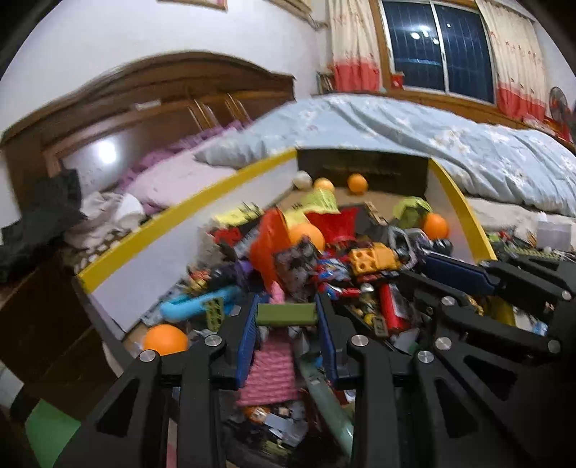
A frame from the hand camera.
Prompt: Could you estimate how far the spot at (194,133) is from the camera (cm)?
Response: Roughly 85.9 centimeters.

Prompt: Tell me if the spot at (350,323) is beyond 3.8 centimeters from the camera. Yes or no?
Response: yes

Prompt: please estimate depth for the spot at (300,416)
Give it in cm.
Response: I'd estimate 9.4 centimeters.

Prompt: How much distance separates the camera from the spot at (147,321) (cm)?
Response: Depth: 20.2 centimeters.

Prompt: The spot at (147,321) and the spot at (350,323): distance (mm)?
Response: Around 224 millimeters.

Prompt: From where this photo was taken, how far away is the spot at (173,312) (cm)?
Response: I'd estimate 14.8 centimeters.

